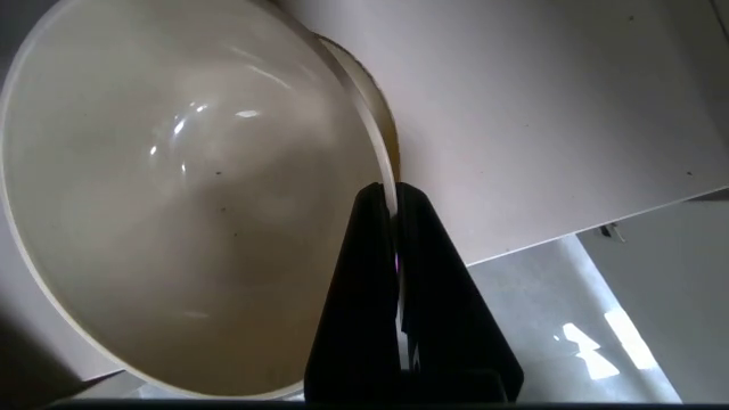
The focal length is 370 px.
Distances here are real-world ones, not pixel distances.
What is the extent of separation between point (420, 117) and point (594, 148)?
85 mm

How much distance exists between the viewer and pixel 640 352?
544 mm

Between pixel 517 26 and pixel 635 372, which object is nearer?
pixel 517 26

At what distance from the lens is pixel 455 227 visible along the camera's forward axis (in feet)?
0.637

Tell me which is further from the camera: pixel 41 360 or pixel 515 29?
pixel 41 360

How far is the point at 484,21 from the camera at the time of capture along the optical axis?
7.49 inches

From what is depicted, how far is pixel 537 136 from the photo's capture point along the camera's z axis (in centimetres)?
18.4

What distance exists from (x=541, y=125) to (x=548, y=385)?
541mm

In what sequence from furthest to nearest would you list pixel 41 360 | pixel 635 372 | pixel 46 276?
pixel 635 372 → pixel 41 360 → pixel 46 276

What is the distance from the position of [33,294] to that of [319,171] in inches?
9.66

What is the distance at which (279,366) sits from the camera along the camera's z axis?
0.500ft

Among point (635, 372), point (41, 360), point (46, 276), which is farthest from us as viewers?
point (635, 372)

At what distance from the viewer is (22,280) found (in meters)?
0.264

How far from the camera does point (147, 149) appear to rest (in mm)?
180

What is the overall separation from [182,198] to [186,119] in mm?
40

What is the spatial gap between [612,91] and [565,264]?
457mm

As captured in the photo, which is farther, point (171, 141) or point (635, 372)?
point (635, 372)

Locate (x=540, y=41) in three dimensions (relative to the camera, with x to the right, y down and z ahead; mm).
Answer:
(90, -83, 185)

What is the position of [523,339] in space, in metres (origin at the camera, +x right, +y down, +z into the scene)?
(0.254, 0.211, 0.579)

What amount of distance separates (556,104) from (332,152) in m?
0.114

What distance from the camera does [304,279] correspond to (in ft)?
0.591

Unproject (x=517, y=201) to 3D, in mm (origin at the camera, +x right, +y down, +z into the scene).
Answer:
(78, -2, 185)

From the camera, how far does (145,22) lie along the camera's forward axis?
5.76 inches
